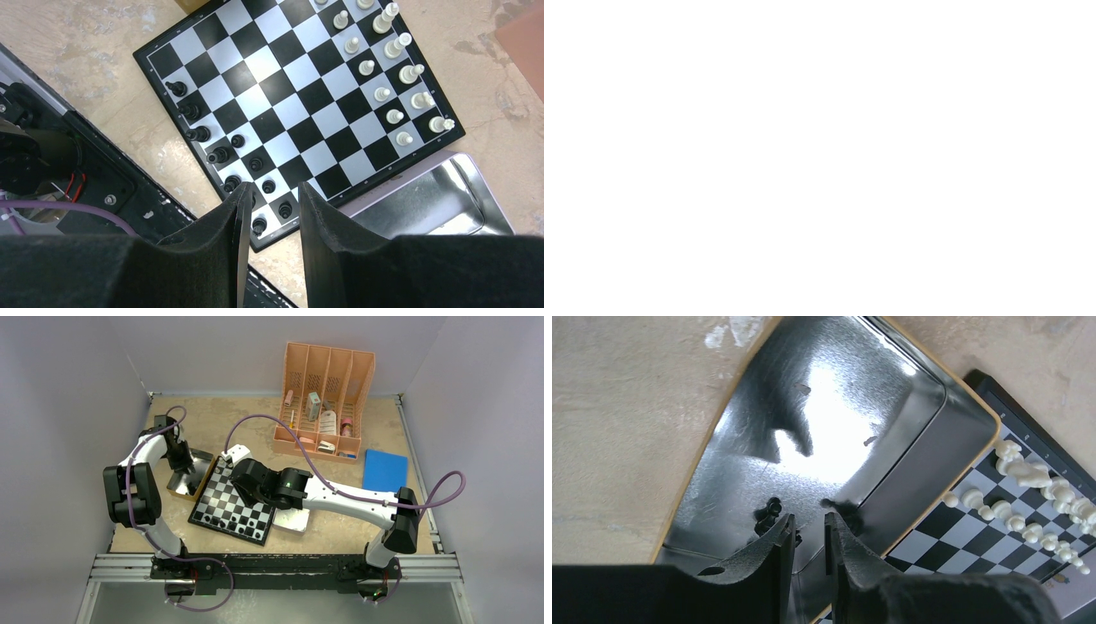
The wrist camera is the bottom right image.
How much further along its pointing direction must the tool tip go to reach the level of the silver metal tray located at <840, 399>? A rough figure will do. Answer in a sentence. Along the tool axis, the silver metal tray located at <840, 399> sits beyond the tool tip by 5cm.
